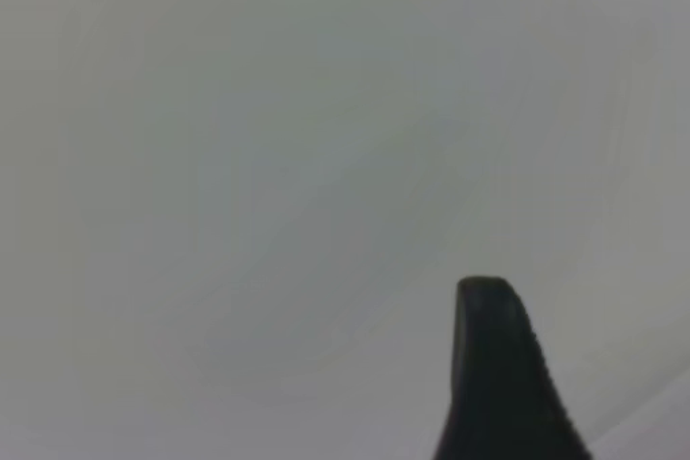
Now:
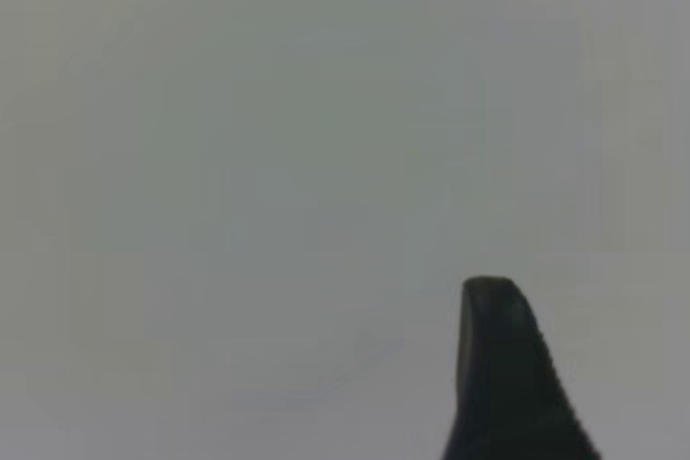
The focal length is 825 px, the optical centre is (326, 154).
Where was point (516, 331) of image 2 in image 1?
on the gripper
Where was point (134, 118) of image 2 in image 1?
out of view
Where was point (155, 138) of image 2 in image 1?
out of view
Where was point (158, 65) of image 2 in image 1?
out of view
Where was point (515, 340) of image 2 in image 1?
on the gripper
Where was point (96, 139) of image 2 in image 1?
out of view
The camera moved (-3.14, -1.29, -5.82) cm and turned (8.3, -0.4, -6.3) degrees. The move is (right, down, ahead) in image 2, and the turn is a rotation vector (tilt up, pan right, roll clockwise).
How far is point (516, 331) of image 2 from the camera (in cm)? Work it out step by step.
Same point in image 1: it moves with the camera, so can't triangulate
Estimated depth ≈ 10.6 cm
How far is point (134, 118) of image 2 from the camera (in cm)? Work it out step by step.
Same point in image 1: out of view, so can't triangulate
Estimated depth ≈ 29.4 cm
